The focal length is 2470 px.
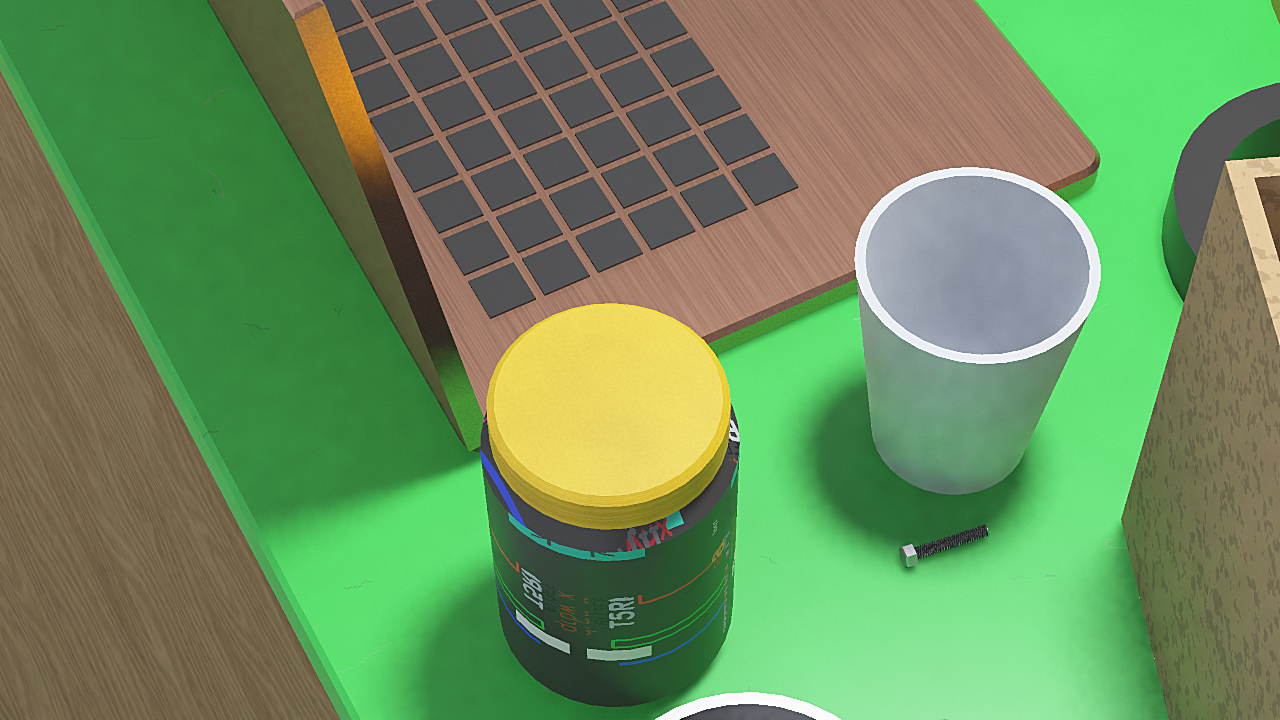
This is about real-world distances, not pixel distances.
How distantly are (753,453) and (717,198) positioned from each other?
91mm

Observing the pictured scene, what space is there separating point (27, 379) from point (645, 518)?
1.36 meters

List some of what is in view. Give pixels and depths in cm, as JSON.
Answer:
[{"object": "bolt", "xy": [940, 545], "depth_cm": 73.4}]

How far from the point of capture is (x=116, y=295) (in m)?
1.94

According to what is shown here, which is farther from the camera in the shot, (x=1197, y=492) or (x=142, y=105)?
(x=142, y=105)

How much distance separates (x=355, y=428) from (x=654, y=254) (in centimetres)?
11.0

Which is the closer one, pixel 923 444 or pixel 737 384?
pixel 923 444

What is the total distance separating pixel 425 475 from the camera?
2.476 ft

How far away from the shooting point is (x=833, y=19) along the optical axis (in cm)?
84.3

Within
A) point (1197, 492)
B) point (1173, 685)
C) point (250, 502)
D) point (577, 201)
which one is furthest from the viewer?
point (577, 201)

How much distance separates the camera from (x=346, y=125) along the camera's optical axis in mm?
608

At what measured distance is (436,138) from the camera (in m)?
0.81

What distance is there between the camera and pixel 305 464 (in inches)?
29.82

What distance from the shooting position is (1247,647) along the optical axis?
2.033 ft

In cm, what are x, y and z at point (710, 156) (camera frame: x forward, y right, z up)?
(80.8, 2.3, 6.7)

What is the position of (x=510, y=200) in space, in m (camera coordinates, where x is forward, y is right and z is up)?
(0.798, -0.042, 0.052)

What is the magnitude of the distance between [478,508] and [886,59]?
0.703ft

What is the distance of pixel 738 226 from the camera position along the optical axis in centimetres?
79.3
